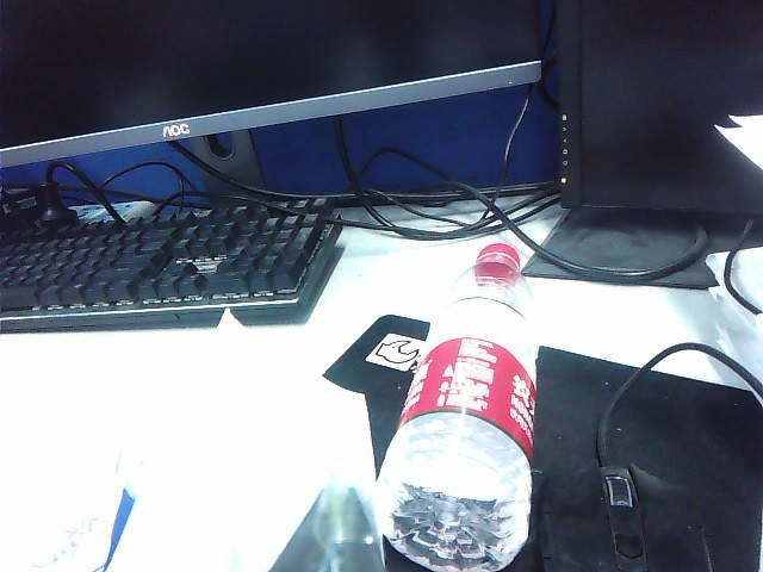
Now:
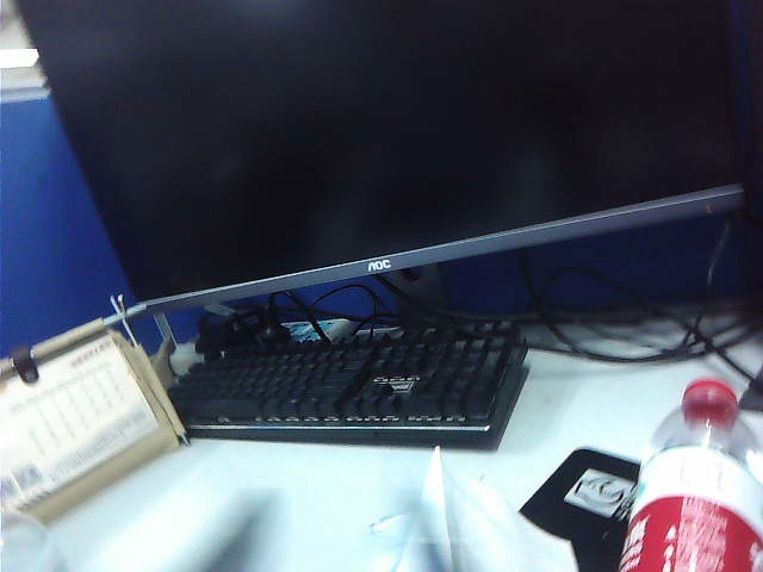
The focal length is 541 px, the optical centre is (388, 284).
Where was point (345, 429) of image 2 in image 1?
[140, 312]
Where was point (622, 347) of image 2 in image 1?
[430, 225]
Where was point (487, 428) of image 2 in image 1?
[295, 301]
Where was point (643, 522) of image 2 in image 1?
[426, 366]
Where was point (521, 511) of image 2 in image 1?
[324, 375]
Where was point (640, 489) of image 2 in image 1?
[428, 340]
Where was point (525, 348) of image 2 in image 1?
[339, 226]
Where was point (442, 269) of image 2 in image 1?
[256, 144]
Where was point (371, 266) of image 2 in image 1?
[166, 131]
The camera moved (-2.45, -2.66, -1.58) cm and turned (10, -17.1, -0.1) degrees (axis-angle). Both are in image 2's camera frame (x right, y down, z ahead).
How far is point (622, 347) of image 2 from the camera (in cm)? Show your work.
Same point in image 1: (430, 225)
Lens distortion: small
Corrected for the turn = (430, 225) rotated by (-10, 17.1, 0.1) degrees = (601, 320)
Disparity in y = 320 - 347 = -27 px
Pixels from centre = 320 - 284 = 36 px
Depth = (focal length * move down - pixels from centre * move ahead) / disparity = (541 * (-2.66) - 36 * (-1.58)) / (-27) = (-1439.06 - (-56.88)) / (-27) = -1382.18 / (-27) = 51.2 cm
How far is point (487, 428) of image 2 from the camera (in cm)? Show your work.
Same point in image 1: (295, 301)
Lens distortion: small
Corrected for the turn = (295, 301) rotated by (-10, 17.1, 0.1) degrees = (458, 397)
Disparity in y = 397 - 428 = -31 px
Pixels from centre = 397 - 284 = 113 px
Depth = (focal length * move down - pixels from centre * move ahead) / disparity = (541 * (-2.66) - 113 * (-1.58)) / (-31) = (-1439.06 - (-178.54)) / (-31) = -1260.52 / (-31) = 40.7 cm
